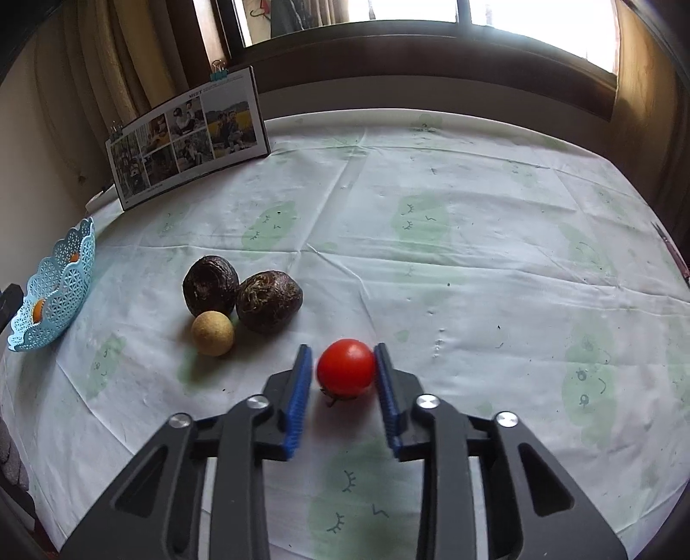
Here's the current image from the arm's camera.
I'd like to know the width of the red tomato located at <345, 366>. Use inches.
1.0 in

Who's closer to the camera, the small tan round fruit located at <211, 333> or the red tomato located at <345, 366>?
the red tomato

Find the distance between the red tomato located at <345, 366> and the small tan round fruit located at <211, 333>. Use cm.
7.6 cm

